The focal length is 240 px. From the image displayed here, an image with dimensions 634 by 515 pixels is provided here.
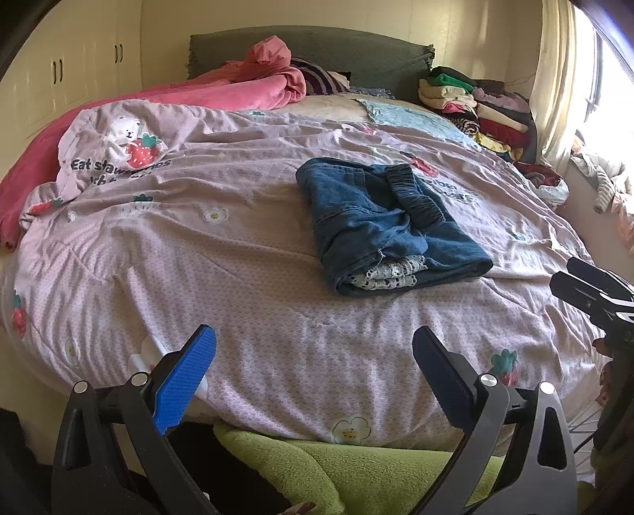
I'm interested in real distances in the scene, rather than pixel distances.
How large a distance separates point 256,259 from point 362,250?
10.0cm

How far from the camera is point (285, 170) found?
0.350 m

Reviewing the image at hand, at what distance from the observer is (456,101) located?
123.7cm

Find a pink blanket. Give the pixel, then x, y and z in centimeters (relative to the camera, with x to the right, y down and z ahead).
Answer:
(222, 91), at (-29.9, -54.9, 60.7)

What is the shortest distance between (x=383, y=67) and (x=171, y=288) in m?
2.198

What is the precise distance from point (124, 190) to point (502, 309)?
21.42 inches

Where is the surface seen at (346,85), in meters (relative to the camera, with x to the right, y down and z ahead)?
(0.249, -1.362, 1.522)

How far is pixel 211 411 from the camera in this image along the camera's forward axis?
15.0cm

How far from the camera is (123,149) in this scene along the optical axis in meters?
0.317

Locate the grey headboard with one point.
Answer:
[357,52]

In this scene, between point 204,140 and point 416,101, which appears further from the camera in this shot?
point 416,101

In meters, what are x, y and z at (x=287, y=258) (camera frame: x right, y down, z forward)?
(-0.025, -0.002, 0.224)

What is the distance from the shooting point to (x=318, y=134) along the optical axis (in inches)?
17.69

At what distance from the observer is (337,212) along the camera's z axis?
0.693ft

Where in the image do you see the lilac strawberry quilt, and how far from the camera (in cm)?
(222, 254), 22.3 cm

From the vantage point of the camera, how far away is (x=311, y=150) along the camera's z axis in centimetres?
40.5

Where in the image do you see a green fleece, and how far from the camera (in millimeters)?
(357,468), 111 millimeters

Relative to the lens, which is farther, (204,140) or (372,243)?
(204,140)

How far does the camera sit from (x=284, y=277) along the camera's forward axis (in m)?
0.214

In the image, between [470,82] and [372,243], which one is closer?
[372,243]

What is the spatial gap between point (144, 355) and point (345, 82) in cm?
205.6
